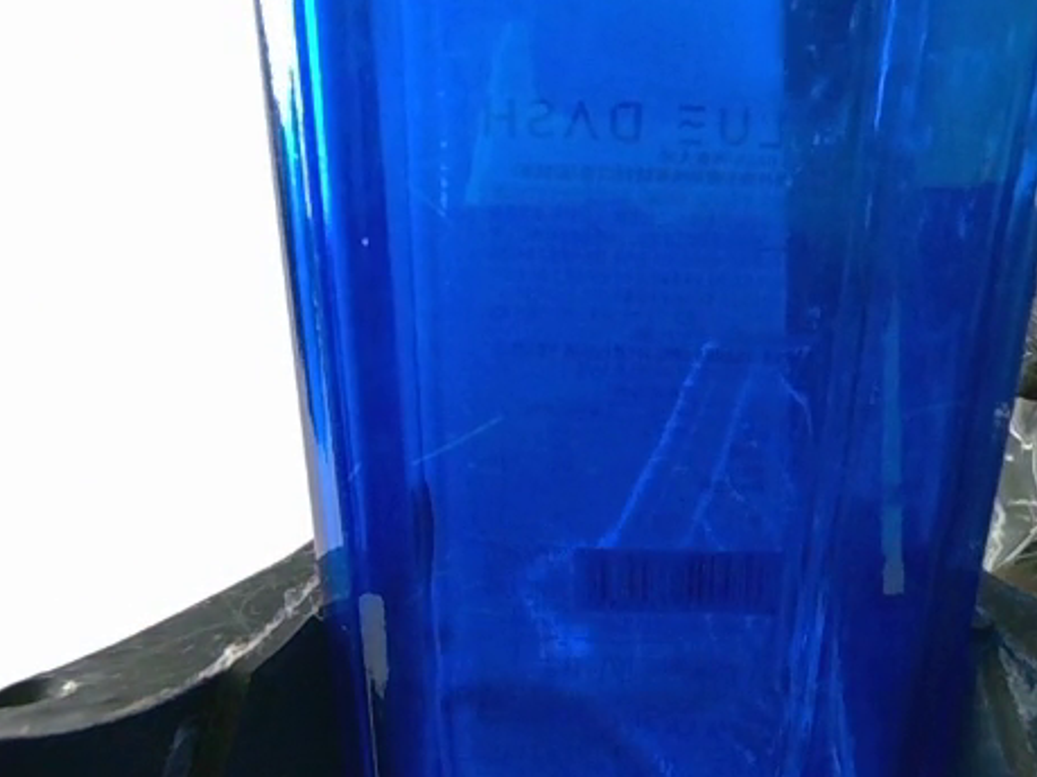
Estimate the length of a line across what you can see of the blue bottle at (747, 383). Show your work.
Physical size ≈ 5.8 cm
Opposite edges: (301, 383), (1013, 383)
Size in pixels = 1013 - 301 = 712 px
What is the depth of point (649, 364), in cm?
7.7
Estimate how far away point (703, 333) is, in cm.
7.6
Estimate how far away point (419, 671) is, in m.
0.09
